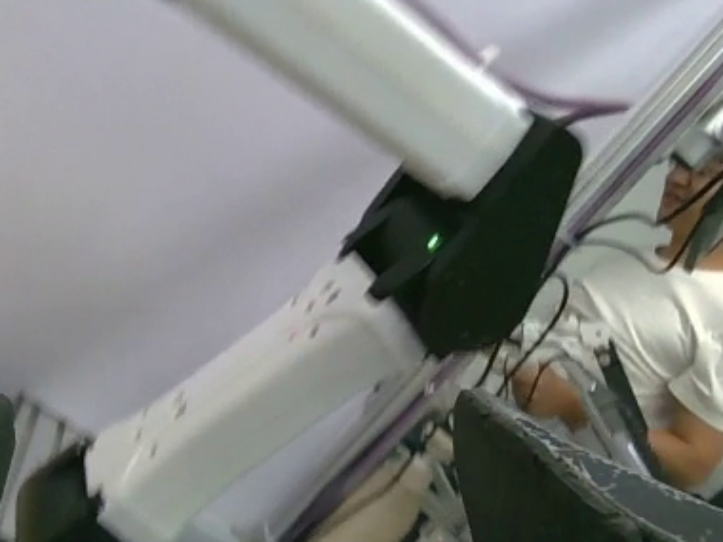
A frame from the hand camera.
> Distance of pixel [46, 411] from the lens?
0.698 m
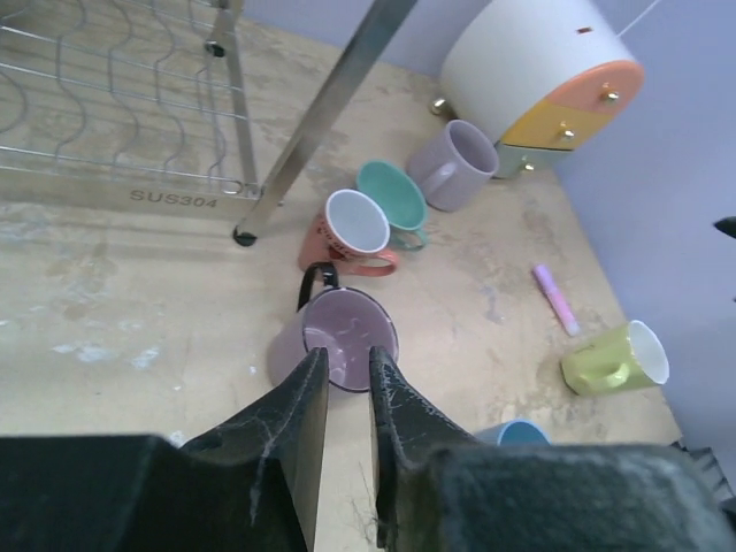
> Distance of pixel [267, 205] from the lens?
0.402 m
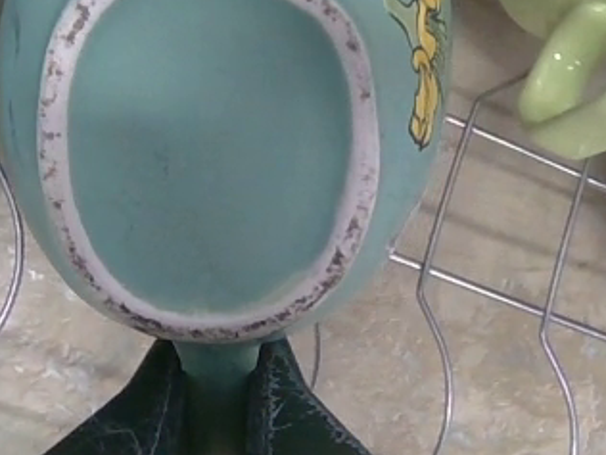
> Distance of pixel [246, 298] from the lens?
0.097 m
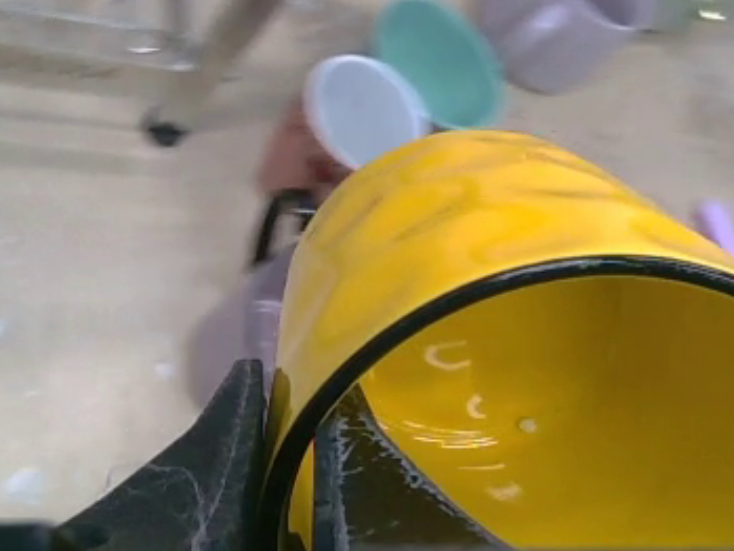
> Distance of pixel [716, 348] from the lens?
0.147 m
